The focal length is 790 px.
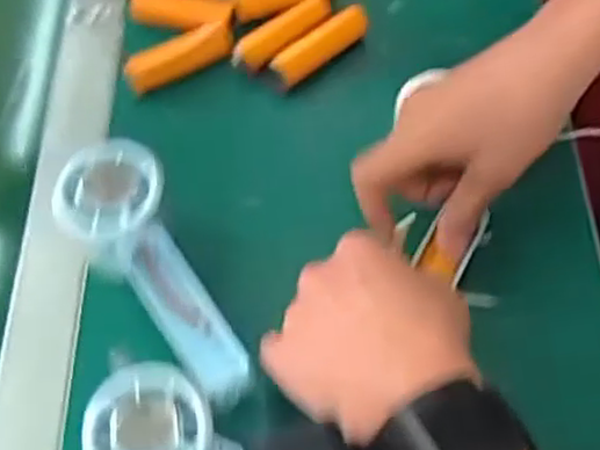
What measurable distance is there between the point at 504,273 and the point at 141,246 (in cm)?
20.3

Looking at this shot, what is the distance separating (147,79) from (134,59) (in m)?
0.015

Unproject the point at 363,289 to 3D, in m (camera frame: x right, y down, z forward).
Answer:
(0.026, 0.027, 0.324)

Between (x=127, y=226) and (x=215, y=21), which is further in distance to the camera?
(x=215, y=21)

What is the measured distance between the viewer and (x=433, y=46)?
0.542 metres

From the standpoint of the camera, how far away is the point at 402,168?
0.407m

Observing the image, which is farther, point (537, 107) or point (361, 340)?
point (537, 107)

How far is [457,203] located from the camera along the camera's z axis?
1.327 ft

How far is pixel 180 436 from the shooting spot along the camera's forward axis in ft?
1.145

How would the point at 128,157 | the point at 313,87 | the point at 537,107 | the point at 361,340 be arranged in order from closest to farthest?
the point at 361,340 → the point at 537,107 → the point at 128,157 → the point at 313,87

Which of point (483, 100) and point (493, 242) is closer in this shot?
point (483, 100)

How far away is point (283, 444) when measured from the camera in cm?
27.1

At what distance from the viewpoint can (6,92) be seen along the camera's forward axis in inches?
69.12

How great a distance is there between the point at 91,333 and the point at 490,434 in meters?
0.249

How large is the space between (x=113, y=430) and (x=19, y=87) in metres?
1.570

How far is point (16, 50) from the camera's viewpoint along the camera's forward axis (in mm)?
1710

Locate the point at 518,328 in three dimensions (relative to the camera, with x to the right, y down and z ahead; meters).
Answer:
(0.120, 0.057, 0.433)

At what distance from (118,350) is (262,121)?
182 mm

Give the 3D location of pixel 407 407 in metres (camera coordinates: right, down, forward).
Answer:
(0.037, 0.063, 0.270)

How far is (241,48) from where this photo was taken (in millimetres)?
514

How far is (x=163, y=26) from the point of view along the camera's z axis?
1.801 ft

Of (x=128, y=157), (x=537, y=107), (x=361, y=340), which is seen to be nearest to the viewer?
(x=361, y=340)

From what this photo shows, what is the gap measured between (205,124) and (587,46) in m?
0.244
